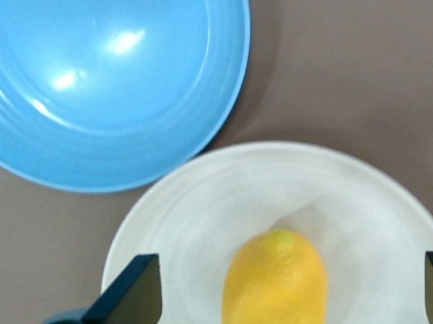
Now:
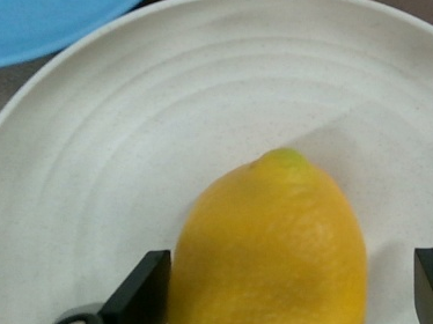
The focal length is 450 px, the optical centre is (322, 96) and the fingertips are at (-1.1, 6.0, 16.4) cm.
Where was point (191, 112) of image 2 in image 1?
[229, 201]
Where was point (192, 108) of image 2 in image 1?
[229, 198]
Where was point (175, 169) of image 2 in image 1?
[221, 232]
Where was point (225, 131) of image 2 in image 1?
[248, 210]
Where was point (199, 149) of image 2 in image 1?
[234, 220]
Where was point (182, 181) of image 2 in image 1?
[225, 238]
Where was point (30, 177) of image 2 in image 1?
[140, 246]
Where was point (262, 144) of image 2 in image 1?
[270, 216]
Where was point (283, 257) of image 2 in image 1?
[276, 290]
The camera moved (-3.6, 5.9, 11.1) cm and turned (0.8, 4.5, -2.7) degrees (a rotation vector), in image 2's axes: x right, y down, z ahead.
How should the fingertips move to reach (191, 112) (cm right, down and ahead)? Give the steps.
Match in image 1: (229, 201)
Lens distortion: small
Corrected for the turn = (229, 201) rotated by (-0.8, -4.5, 2.7) degrees = (186, 204)
Disparity in y = 204 - 112 = 92 px
Pixels from centre = 204 - 96 = 108 px
Depth = (focal length · move down - pixels from centre · move ahead) / disparity = (450 · 5.9 - 108 · 11.1) / 92 = (2655 - 1198.8) / 92 = 1456.2 / 92 = 15.8 cm
Right of the camera = (x - centre x) · depth / focal length = (191 - 322) · 15.8 / 450 = -4.6 cm
Down from the camera = (y - centre y) · depth / focal length = (112 - 96) · 15.8 / 450 = 0.6 cm
From the fingertips = (right, down, depth) - fingertips = (-4.6, 0.6, 15.8) - (-1.1, 6.0, 16.4) = (-3.5, -5.4, -0.6) cm
Between the fingers? no
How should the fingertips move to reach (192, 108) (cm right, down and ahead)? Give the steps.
Match in image 1: (229, 198)
Lens distortion: small
Corrected for the turn = (229, 198) rotated by (-0.8, -4.5, 2.7) degrees = (186, 201)
Disparity in y = 201 - 108 = 93 px
Pixels from centre = 201 - 96 = 105 px
Depth = (focal length · move down - pixels from centre · move ahead) / disparity = (450 · 5.9 - 105 · 11.1) / 93 = (2655 - 1165.5) / 93 = 1489.5 / 93 = 16.0 cm
Right of the camera = (x - centre x) · depth / focal length = (192 - 322) · 16.0 / 450 = -4.6 cm
Down from the camera = (y - centre y) · depth / focal length = (108 - 96) · 16.0 / 450 = 0.4 cm
From the fingertips = (right, down, depth) - fingertips = (-4.6, 0.4, 16.0) - (-1.1, 6.0, 16.4) = (-3.5, -5.6, -0.4) cm
Between the fingers? no
